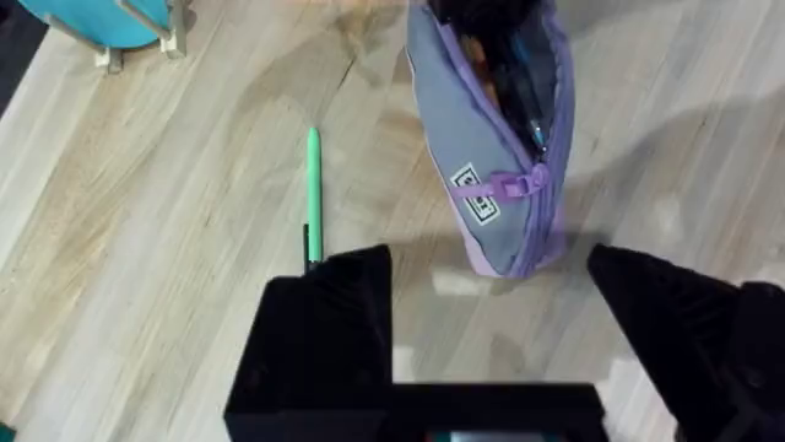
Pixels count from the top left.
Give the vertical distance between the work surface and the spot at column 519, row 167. About 9.0 centimeters
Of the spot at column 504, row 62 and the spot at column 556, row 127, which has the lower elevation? The spot at column 504, row 62
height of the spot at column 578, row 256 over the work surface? About 0.0 centimeters
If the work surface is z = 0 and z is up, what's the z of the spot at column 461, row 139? About 7.0 centimeters
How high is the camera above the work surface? About 35.3 centimeters
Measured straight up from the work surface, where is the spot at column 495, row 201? About 7.2 centimeters
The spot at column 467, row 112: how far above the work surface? About 7.9 centimeters
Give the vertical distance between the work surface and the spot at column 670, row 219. About 0.0 centimeters
